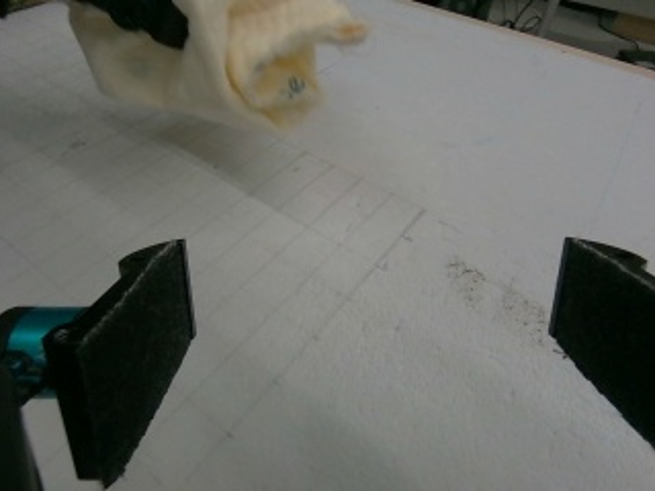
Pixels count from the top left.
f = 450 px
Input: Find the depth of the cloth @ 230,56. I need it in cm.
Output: 20 cm.
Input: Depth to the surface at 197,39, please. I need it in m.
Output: 0.20 m.
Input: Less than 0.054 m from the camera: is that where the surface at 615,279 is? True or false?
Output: False.
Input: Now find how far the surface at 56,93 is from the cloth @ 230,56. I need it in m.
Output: 0.16 m.
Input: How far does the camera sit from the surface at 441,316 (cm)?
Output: 19 cm.
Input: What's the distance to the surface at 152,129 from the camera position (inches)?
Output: 11 in.
